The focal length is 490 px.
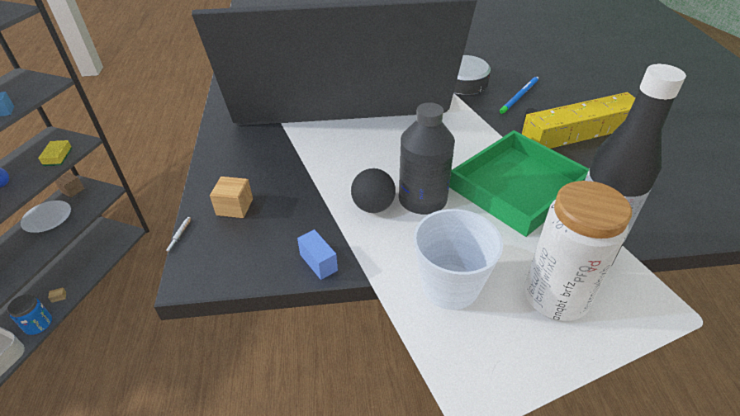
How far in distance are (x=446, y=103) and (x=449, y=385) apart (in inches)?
18.06

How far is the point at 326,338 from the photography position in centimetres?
152.4

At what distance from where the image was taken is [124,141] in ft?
7.540

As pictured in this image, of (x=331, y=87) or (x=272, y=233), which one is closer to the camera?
(x=272, y=233)

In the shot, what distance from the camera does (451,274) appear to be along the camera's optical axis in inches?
18.20

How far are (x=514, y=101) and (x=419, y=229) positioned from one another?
40.6 centimetres

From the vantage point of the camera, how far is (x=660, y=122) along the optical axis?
0.435 metres

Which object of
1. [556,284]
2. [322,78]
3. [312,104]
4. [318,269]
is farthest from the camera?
[312,104]

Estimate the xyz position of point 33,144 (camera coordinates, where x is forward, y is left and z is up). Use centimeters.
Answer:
(155.4, 106.6, 20.0)

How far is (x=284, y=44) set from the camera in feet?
2.090

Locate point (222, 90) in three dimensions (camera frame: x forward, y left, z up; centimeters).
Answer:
(70.2, 21.1, 16.8)

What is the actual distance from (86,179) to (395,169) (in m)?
1.494

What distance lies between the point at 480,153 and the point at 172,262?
41.9 cm

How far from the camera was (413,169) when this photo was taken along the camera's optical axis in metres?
0.582

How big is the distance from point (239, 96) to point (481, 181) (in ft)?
1.209

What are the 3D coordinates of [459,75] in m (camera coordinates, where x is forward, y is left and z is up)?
(0.814, -0.149, 0.220)

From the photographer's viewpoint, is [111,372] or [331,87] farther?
[111,372]

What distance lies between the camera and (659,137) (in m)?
0.448

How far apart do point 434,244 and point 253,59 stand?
348 millimetres

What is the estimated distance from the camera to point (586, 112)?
72.0cm

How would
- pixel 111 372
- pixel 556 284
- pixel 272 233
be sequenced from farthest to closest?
pixel 111 372, pixel 272 233, pixel 556 284

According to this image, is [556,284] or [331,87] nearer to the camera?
[556,284]

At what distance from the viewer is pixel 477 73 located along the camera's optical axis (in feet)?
2.680
